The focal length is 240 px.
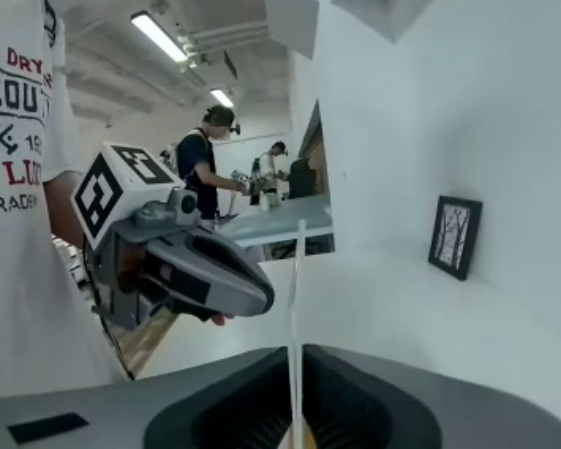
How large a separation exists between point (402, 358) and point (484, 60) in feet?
1.548

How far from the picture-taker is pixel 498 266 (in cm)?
30.9

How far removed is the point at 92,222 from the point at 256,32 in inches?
126.43

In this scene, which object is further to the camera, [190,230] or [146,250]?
[190,230]

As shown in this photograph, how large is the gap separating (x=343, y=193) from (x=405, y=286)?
0.332 meters

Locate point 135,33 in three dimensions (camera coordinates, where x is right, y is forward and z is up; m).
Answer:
(-2.069, 2.582, 2.636)

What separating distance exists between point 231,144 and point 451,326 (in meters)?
4.976

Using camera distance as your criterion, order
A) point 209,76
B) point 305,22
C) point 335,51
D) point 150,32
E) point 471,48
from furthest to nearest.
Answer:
point 209,76, point 150,32, point 305,22, point 335,51, point 471,48

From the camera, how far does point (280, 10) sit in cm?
67.0

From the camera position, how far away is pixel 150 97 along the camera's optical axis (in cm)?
456.1

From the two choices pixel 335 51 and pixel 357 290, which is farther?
pixel 335 51

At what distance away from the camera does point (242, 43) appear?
8.623 feet

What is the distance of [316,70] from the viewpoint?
836 mm

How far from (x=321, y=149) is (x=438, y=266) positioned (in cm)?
215.5

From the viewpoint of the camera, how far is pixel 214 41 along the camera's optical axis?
98.11 inches

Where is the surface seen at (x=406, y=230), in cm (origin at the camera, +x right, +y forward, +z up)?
(36.8, 64.0, -1.5)

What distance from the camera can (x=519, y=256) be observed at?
26.3cm

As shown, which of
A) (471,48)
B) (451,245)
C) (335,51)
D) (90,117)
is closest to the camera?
(471,48)

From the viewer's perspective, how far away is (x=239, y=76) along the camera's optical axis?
4.036 m

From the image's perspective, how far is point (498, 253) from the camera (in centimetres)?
30.9

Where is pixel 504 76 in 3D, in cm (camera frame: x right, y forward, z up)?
(32.4, 23.3, 22.3)

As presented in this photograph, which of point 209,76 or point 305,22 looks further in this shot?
point 209,76

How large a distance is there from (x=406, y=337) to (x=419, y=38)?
2.033 ft
